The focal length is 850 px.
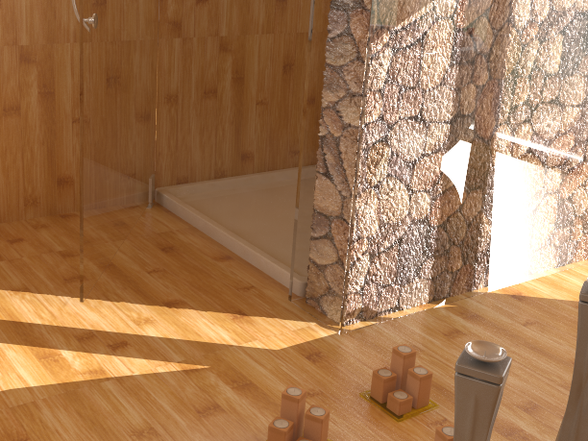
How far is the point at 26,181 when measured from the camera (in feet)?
10.1

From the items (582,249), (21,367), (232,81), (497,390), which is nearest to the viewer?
(497,390)

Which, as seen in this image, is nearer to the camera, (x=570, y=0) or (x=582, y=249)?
(x=570, y=0)

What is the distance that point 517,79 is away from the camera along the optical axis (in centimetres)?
260

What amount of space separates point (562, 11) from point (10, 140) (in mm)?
1906

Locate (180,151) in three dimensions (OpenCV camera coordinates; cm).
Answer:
(-46, -28, 345)

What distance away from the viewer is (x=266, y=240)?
3084 mm

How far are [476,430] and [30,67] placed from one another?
2116 millimetres

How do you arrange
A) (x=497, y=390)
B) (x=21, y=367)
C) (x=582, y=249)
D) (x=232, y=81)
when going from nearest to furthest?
(x=497, y=390), (x=21, y=367), (x=582, y=249), (x=232, y=81)

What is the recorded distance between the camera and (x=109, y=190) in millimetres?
2664

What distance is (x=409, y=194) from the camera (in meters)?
2.48

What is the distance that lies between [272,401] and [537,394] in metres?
0.69

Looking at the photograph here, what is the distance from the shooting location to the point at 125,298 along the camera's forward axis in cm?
259

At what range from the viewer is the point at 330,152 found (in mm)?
2396

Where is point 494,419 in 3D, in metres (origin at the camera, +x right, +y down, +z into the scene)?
(0.33, 0.33, 1.49)

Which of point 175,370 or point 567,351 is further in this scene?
point 567,351

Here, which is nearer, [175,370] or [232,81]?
[175,370]

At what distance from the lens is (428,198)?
99.8 inches

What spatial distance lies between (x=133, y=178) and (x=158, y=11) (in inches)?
25.8

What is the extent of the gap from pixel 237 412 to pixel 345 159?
74cm

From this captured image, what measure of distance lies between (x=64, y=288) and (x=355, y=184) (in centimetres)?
97

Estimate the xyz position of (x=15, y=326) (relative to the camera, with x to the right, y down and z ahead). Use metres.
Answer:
(-0.78, 0.30, 2.37)

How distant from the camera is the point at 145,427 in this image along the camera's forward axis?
199 cm
